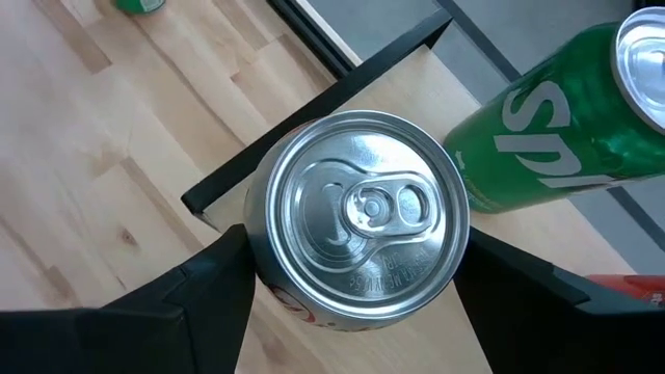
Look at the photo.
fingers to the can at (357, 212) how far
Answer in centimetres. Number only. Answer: 2.8
